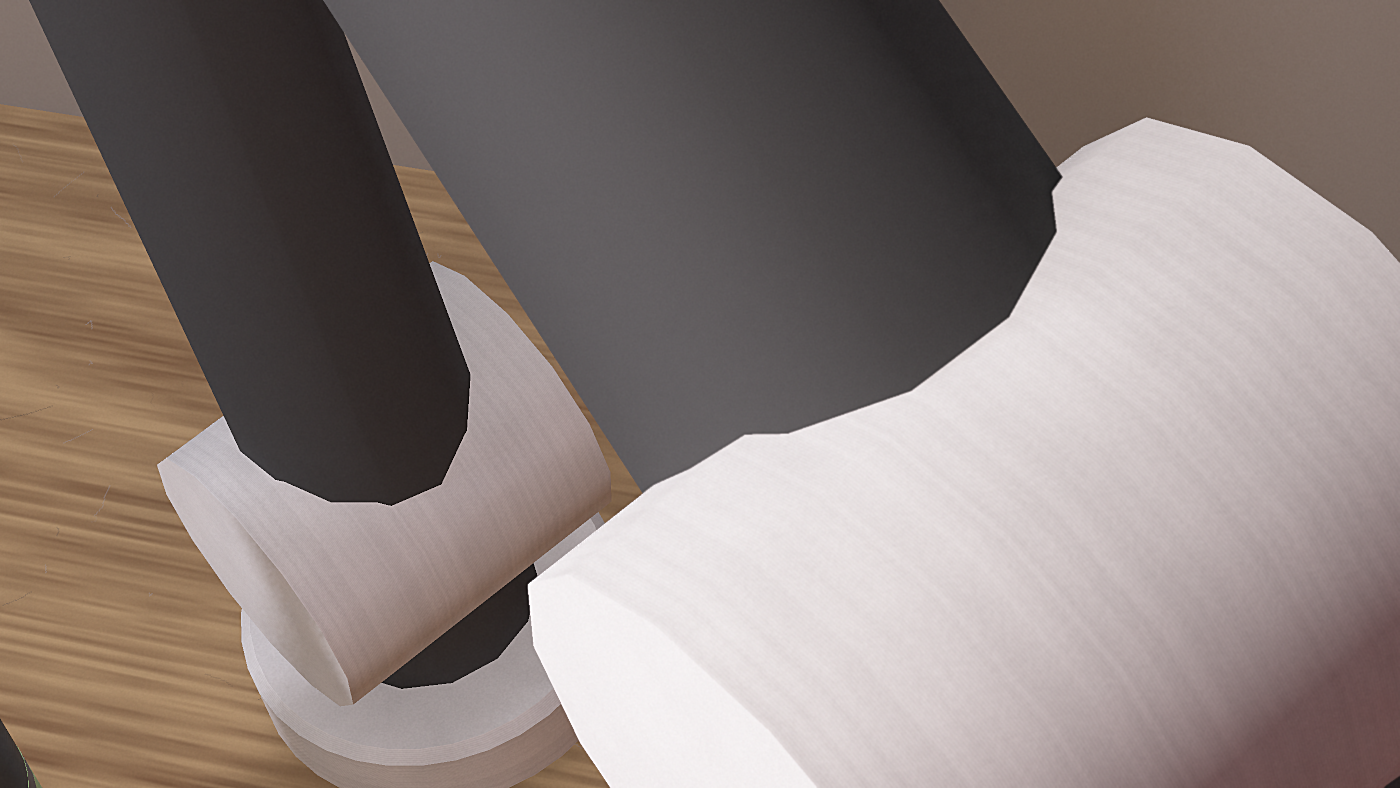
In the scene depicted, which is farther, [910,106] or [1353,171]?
[1353,171]

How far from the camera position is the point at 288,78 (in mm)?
883

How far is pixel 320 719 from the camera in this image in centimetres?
108.9

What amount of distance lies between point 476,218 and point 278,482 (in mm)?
544

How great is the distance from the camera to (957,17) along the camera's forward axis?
110.6 cm

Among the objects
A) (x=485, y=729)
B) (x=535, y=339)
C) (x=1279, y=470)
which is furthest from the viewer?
(x=535, y=339)

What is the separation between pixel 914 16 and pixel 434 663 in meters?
0.64

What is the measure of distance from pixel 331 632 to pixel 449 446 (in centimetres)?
6.7

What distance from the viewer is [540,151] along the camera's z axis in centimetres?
45.6

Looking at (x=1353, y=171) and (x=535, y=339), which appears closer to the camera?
(x=1353, y=171)

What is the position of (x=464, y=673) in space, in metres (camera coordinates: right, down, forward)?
(-0.078, 0.093, 1.090)

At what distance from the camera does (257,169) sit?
0.90 meters

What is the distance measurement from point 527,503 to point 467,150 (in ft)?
1.88

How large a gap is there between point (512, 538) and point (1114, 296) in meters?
0.61

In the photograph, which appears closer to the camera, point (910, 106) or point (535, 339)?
point (910, 106)

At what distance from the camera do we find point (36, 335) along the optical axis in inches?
49.13

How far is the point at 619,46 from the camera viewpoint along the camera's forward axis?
450 mm

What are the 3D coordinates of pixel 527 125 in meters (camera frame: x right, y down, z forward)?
(-0.024, -0.037, 0.457)

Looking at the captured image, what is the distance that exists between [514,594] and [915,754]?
684 mm

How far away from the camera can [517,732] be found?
1.08 metres

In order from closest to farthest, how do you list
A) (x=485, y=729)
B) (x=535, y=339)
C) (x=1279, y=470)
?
(x=1279, y=470)
(x=485, y=729)
(x=535, y=339)

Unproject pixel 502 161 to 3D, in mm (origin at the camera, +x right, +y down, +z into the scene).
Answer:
(-28, -33, 461)

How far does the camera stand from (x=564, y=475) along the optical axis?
1.04 m
